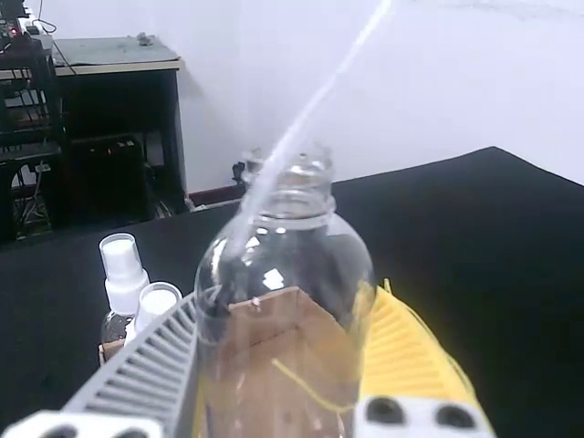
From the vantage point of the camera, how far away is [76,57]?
67.96 inches

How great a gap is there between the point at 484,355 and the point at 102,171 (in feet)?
5.694

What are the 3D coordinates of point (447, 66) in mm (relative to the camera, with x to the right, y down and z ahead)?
(353, -318, 886)

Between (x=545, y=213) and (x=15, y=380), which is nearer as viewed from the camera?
(x=15, y=380)

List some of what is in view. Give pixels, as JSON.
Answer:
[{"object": "open bottle", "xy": [284, 273]}, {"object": "slanting tube", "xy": [310, 101]}]

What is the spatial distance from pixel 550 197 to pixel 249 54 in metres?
1.279

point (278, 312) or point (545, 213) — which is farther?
point (545, 213)

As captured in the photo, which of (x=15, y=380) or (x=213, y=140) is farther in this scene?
(x=213, y=140)

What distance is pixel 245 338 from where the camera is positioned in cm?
9.5

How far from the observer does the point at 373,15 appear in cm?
103.6

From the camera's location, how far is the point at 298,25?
1319mm

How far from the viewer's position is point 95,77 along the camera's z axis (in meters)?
1.727

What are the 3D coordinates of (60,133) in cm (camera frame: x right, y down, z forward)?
(-68.4, -25.3, 128.5)

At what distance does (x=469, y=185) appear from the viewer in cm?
68.3

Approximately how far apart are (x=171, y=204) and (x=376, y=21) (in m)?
1.396

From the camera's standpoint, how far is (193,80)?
6.162ft

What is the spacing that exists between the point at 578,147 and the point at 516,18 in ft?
0.841

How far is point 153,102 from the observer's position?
190.0 centimetres
